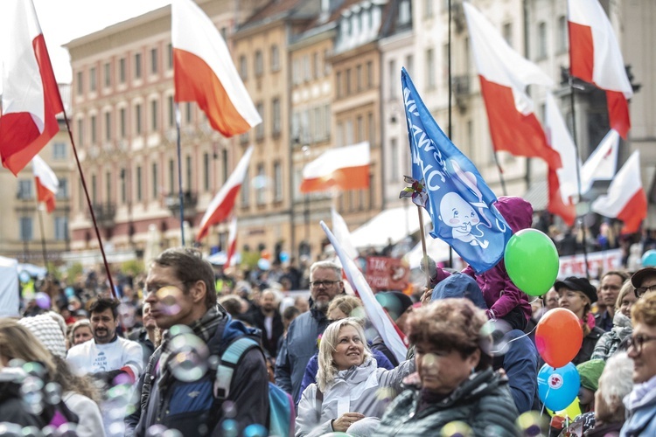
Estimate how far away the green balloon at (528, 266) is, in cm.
843.8
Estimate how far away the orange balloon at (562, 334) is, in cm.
874.2
